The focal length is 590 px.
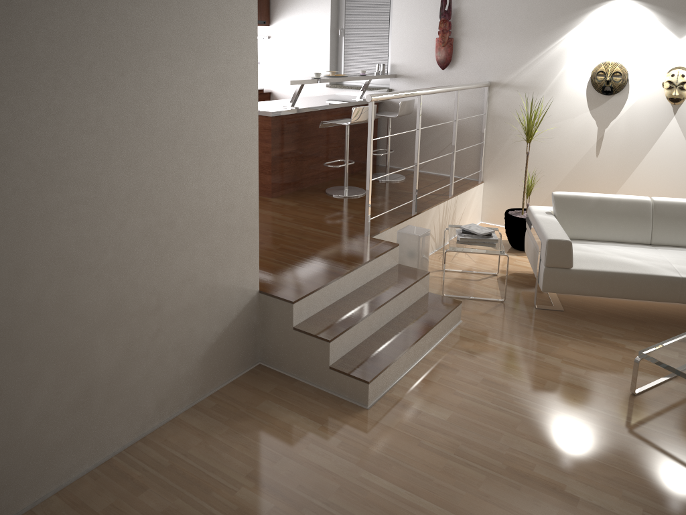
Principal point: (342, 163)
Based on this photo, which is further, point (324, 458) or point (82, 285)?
point (324, 458)

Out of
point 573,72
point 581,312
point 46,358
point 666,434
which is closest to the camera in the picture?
point 46,358

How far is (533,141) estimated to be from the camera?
584cm

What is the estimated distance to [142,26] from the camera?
2486 millimetres

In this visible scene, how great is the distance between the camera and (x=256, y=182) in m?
3.22

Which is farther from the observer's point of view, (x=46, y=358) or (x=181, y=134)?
(x=181, y=134)

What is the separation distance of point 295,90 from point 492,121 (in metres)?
2.08

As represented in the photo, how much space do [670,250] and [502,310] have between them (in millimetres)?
1363

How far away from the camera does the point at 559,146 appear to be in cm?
571

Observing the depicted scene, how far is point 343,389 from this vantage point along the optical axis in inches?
123

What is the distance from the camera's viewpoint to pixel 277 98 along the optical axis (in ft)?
25.0

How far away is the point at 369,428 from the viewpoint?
2.88 meters

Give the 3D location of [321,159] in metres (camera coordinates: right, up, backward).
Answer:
(-0.21, 0.04, -5.92)

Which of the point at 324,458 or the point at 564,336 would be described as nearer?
the point at 324,458

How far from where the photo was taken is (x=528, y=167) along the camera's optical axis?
5.91 meters

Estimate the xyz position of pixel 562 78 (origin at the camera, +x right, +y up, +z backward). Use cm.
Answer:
(209, 81, -560)

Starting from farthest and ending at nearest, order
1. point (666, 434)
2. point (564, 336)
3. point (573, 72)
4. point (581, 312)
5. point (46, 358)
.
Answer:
point (573, 72), point (581, 312), point (564, 336), point (666, 434), point (46, 358)

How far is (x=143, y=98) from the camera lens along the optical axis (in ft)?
8.32

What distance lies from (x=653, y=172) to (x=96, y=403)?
483cm

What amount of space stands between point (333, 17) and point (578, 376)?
4.92 meters

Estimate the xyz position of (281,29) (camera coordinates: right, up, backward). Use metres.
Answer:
(-0.78, 1.69, -7.43)

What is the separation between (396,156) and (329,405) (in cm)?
399

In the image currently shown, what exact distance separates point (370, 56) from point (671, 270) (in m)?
4.01
